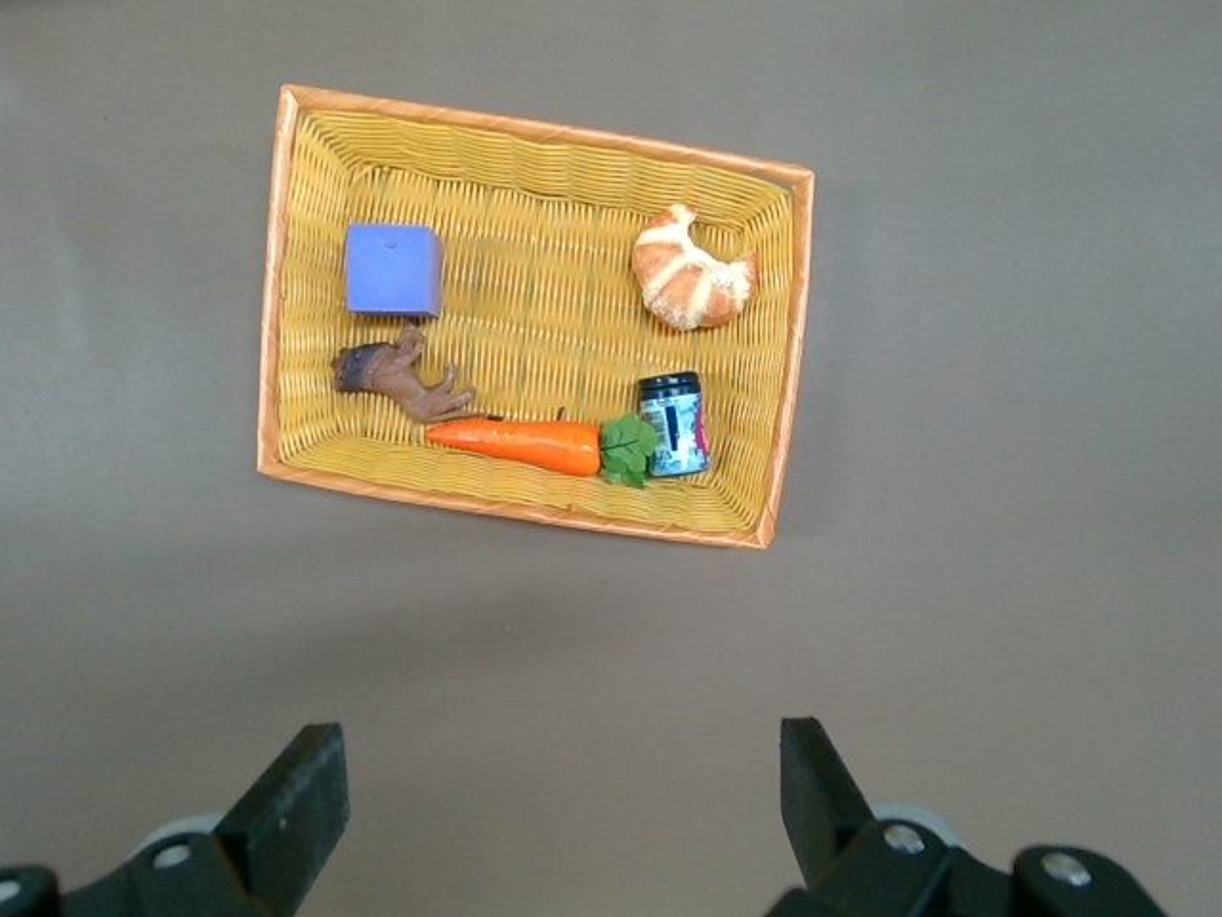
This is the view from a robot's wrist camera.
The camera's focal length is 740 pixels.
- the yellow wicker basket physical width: 39.5 cm
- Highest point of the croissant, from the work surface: 4.9 cm
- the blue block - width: 6.7 cm
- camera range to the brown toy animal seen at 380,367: 57.9 cm
